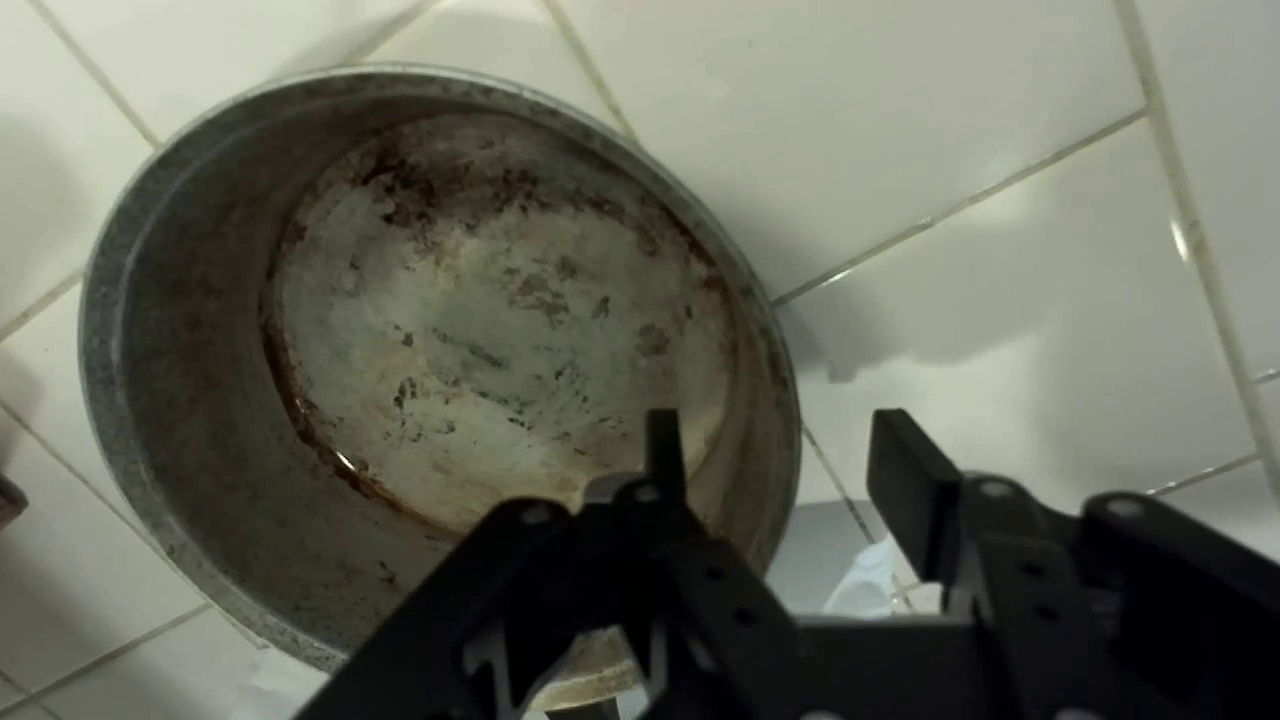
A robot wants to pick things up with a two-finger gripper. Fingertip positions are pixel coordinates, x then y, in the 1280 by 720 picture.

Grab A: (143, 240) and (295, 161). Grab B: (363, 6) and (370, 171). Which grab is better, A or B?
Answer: B

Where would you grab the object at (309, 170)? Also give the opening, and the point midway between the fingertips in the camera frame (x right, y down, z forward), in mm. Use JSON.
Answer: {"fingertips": [[140, 117], [288, 280]], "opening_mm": 46, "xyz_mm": [-100, -38, 173]}

